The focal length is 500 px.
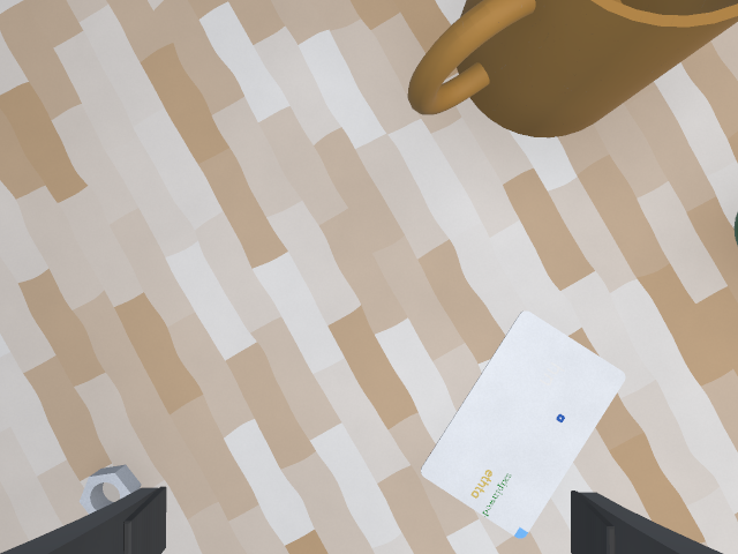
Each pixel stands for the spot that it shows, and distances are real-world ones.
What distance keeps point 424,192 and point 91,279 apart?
15.3 centimetres

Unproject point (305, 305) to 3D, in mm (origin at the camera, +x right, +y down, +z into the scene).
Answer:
(-29, 13, 221)

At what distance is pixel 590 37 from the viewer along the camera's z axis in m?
0.142

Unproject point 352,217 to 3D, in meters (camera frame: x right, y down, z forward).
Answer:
(-0.008, -0.026, 0.222)

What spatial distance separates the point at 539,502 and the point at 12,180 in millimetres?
273

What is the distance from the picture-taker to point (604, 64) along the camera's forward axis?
15.3 centimetres

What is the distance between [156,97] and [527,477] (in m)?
0.235

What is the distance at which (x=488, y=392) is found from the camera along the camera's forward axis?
22.1 cm

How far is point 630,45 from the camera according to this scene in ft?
0.461

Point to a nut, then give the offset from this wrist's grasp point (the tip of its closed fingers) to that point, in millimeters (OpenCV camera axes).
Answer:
(96,484), offset (-114, 29, 88)

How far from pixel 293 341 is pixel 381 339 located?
3.9cm

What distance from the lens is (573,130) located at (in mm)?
219

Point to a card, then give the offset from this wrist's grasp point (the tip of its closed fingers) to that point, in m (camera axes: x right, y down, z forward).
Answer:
(522, 424), offset (0.068, 0.006, 0.100)

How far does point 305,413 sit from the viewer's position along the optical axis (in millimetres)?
220

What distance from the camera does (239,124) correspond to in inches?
8.77

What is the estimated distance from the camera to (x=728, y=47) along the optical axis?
0.741 feet

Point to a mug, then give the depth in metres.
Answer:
(562, 57), 0.157 metres
